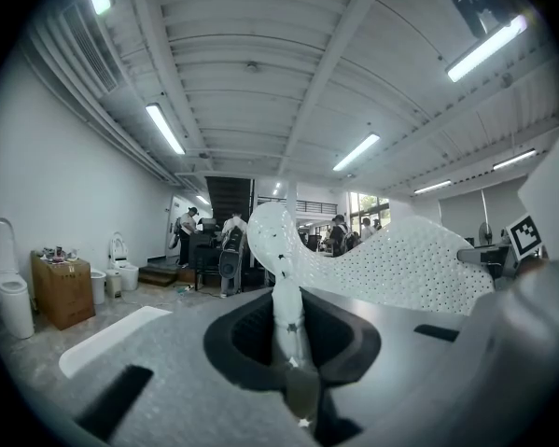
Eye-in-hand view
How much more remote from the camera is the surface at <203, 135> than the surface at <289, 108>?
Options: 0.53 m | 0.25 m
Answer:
0.53 m
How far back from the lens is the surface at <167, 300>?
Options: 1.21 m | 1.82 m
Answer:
1.82 m
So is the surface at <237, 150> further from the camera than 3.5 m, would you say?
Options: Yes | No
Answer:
No
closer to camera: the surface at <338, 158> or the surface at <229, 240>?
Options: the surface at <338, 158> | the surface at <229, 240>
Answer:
the surface at <229, 240>
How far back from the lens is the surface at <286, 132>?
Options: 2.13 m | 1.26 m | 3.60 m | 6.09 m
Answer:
2.13 m
